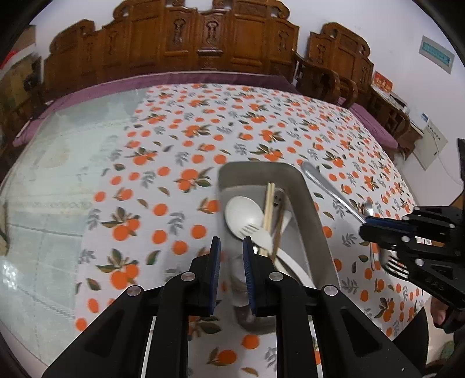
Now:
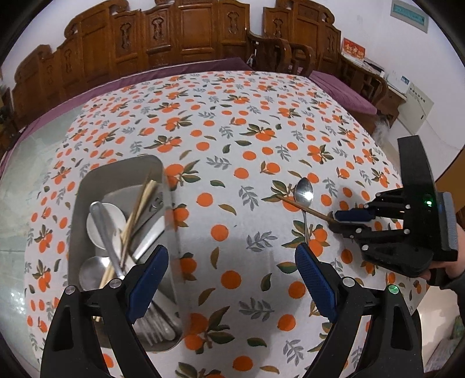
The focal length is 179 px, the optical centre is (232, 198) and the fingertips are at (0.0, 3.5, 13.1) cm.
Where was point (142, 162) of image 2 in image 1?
[277, 167]
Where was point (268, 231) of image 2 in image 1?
[352, 233]
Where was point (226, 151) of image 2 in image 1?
[318, 171]
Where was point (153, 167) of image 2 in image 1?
[287, 174]
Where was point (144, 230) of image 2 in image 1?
[279, 223]
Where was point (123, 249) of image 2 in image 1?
[271, 238]
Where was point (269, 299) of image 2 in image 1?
[356, 279]
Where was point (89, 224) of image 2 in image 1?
[229, 213]
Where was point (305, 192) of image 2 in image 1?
[370, 210]
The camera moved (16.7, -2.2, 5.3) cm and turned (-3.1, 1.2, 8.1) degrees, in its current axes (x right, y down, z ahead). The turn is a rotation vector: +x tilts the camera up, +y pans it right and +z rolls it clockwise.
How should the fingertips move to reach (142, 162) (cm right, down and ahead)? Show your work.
In image 1: (277, 167)
Lens distortion: too large to triangulate
Depth ≈ 19.9 cm
Right of the camera ≈ -11.1 cm
Down from the camera ≈ -4.4 cm
Offset = (right, down, depth) − fingertips = (-11.1, -4.4, 19.9) − (0.0, 3.5, 13.1) = (-11.1, -7.9, 6.8) cm
Between the fingers? no
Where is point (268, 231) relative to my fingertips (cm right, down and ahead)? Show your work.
In image 1: (352, 233)
Lens distortion: too large to triangulate
Depth ≈ 21.3 cm
Right of the camera = (x − centre x) × depth / focal length = (268 − 232) × 21.3 / 179 = 4.3 cm
Down from the camera = (y − centre y) × depth / focal length = (231 − 198) × 21.3 / 179 = 3.9 cm
Offset = (right, down, depth) − fingertips = (4.3, 3.9, 21.3) − (0.0, 3.5, 13.1) = (4.3, 0.4, 8.2) cm
Between the fingers? no
